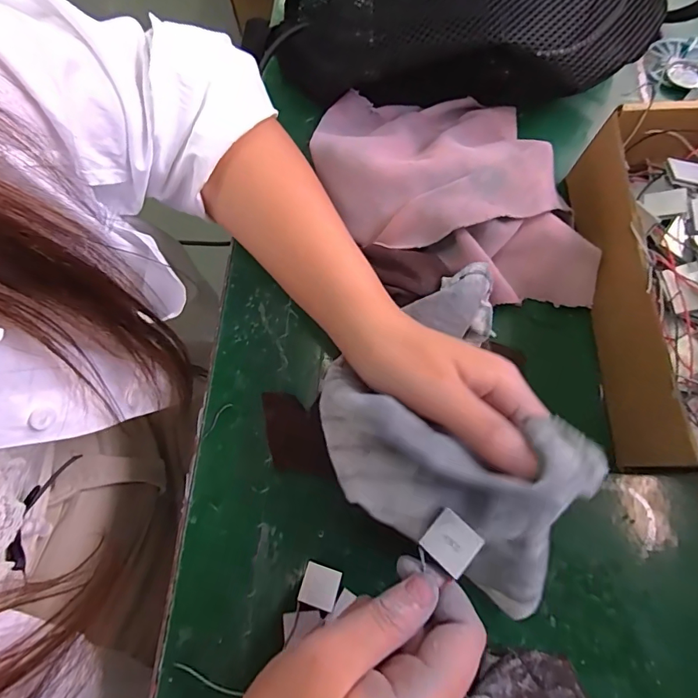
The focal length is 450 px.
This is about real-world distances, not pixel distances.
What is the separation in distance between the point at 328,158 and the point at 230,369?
156 mm

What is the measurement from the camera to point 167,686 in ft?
0.838

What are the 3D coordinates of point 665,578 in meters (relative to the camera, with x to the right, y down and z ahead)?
(0.171, 0.122, 0.266)

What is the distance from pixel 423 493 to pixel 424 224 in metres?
0.153

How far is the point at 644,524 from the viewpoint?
10.67 inches

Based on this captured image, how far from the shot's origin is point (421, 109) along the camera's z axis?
12.96 inches

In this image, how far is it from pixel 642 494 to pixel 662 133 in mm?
213

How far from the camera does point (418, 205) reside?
0.277 metres

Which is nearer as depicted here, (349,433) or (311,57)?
(349,433)

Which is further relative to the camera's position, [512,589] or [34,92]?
[512,589]

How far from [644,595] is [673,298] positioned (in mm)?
159

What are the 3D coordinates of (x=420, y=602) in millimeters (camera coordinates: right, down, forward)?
(28, 100, 192)

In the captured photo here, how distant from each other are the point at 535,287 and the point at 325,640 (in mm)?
228

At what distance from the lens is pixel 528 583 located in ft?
0.749

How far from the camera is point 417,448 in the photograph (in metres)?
0.195

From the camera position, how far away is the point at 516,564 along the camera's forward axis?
8.64 inches

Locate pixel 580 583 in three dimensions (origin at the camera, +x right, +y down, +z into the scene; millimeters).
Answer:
(125, 125, 265)

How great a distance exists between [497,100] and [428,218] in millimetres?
130

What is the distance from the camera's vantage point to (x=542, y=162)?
10.75 inches

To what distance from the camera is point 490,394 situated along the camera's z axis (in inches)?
8.29

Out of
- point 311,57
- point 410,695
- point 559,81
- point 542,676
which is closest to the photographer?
point 410,695

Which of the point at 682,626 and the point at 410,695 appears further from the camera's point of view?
the point at 682,626

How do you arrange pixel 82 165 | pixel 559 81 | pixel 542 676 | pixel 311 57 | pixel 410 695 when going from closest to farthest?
1. pixel 410 695
2. pixel 82 165
3. pixel 542 676
4. pixel 559 81
5. pixel 311 57
